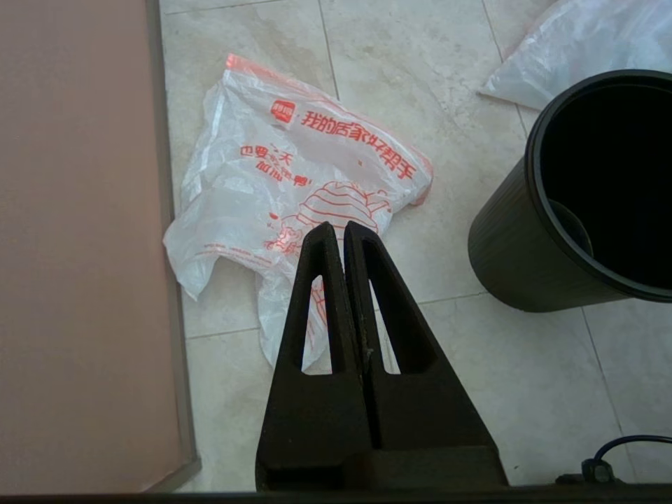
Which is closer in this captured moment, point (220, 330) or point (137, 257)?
point (137, 257)

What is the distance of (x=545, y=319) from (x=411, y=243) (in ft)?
0.756

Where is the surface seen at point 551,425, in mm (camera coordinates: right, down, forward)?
(308, 250, 670)

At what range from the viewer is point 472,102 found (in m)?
0.803

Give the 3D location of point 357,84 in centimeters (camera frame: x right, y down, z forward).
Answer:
(3.4, -29.1, 79.5)

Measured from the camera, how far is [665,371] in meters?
0.704

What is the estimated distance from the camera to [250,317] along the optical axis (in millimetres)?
687

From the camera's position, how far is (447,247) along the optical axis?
735 millimetres

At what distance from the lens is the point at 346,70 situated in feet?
2.616

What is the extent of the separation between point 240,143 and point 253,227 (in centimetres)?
18.3

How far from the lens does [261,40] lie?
2.669 ft

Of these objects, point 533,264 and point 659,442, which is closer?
point 533,264

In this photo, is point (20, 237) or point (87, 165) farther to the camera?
point (87, 165)

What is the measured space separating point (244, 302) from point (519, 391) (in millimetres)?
428

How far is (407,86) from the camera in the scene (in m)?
0.805

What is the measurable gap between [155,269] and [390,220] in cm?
34.2

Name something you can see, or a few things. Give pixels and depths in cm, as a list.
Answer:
- new bag [286, 169]: 73.0 cm

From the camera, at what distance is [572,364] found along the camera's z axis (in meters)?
0.698
